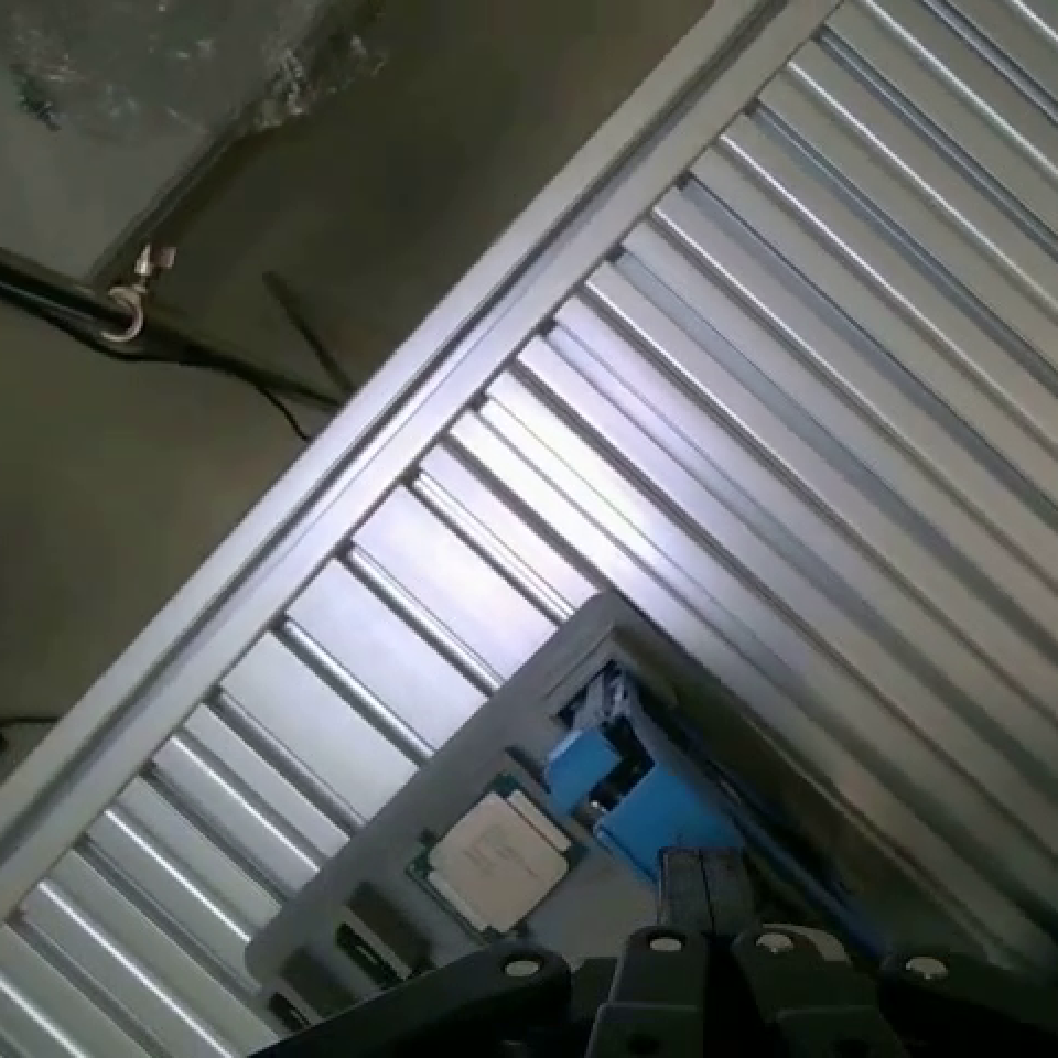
Is the chip more than 2cm wide, edge to edge? Return a boolean.
Answer:
true
What is the depth value of the disk? Roughly is fine.
Answer:
18cm
What's the range from the camera to the chip? Roughly is fine.
Answer:
32cm
